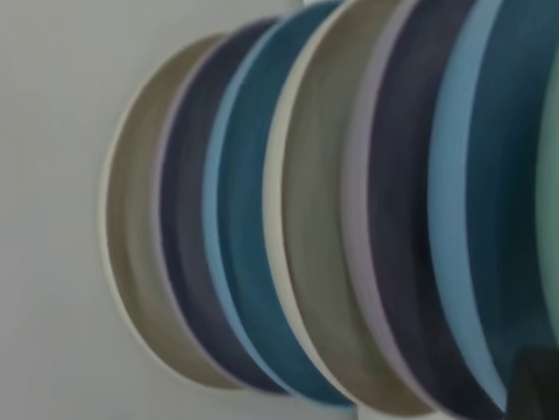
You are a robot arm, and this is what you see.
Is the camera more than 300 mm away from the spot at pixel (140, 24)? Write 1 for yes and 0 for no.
1
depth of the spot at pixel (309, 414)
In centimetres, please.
50 cm
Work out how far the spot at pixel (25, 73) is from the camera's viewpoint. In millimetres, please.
398 mm
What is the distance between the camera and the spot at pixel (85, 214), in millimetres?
412 mm
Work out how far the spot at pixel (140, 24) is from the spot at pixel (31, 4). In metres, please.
0.06 m
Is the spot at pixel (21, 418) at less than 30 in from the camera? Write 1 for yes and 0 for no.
1
